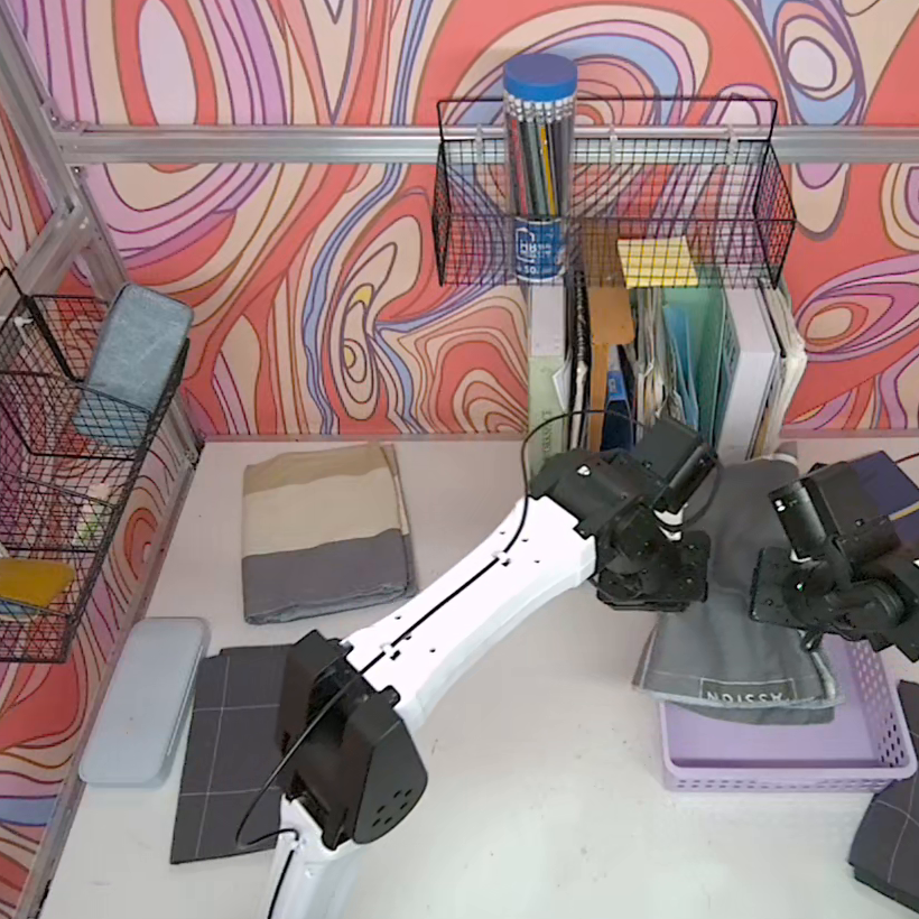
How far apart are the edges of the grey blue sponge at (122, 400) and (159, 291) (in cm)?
11.5
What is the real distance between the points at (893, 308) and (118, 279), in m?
1.01
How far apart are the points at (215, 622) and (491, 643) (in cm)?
59.9
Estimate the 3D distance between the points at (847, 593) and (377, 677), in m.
0.32
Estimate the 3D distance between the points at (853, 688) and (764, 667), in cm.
21.3
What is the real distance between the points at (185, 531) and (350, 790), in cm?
74.7
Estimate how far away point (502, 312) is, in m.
1.11
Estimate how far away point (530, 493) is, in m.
0.59
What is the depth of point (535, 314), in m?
0.97
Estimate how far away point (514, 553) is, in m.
0.56
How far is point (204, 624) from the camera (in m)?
1.01
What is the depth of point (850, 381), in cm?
119.6
